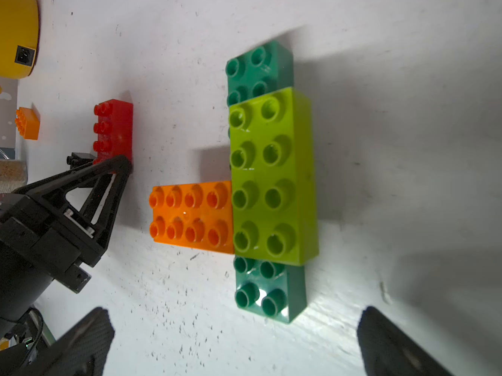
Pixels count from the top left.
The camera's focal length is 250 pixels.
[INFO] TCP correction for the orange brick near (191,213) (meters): 0.024 left, 0.011 up
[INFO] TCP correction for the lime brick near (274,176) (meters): 0.016 right, 0.042 up
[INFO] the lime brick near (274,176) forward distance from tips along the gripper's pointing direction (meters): 0.030
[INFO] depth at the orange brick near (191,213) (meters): 0.136
